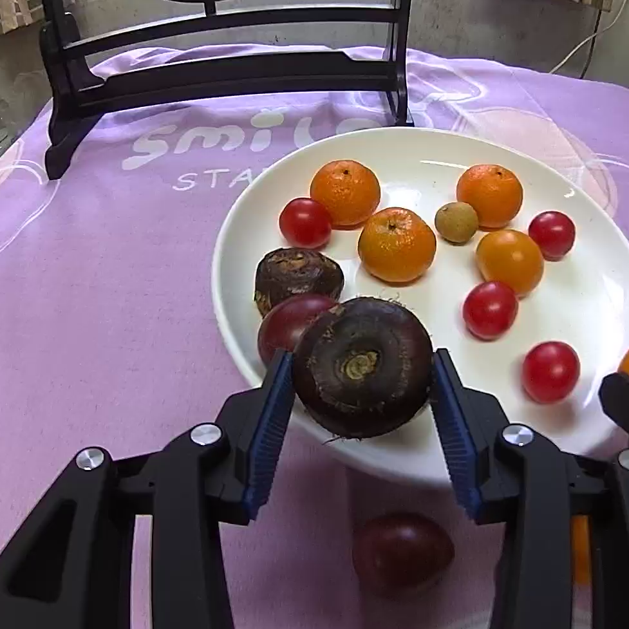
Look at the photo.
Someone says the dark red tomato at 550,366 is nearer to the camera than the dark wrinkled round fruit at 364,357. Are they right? no
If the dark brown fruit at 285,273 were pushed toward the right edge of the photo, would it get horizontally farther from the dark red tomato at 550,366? no
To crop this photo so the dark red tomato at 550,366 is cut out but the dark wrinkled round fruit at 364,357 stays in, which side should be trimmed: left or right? right
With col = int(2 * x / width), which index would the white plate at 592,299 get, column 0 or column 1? column 1
